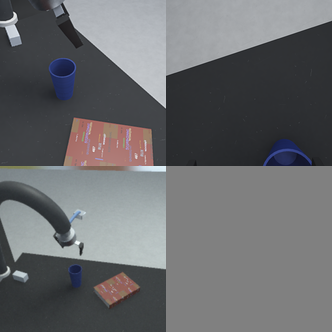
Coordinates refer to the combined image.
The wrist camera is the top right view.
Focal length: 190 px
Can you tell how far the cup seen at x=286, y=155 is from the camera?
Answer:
32.9 centimeters
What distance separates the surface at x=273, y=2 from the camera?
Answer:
112.0 centimeters
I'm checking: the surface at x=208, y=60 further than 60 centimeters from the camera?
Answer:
yes
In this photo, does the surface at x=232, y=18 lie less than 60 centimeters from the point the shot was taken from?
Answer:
no
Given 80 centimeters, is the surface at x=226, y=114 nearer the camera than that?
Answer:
yes
